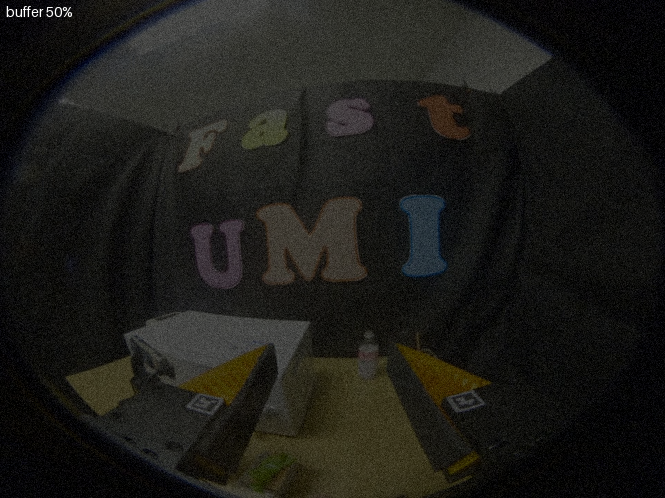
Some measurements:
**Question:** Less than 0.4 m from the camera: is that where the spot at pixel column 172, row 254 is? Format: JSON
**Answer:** {"result": false}

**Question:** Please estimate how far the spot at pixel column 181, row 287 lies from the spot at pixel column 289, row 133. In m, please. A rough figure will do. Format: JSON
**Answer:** {"result_m": 0.89}

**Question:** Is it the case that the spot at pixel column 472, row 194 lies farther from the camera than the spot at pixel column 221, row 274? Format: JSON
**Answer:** {"result": false}

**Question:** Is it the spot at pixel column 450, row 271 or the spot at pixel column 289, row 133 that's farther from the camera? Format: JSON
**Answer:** {"result": "spot at pixel column 289, row 133"}

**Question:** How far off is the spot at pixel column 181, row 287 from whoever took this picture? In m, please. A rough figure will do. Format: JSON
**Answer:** {"result_m": 0.83}

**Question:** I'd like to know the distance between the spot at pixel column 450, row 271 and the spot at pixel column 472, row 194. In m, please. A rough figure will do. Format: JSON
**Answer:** {"result_m": 0.31}

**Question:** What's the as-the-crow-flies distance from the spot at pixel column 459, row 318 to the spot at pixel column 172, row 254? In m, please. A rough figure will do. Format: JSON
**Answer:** {"result_m": 1.25}

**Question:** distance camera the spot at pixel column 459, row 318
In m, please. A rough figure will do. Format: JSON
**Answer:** {"result_m": 0.66}

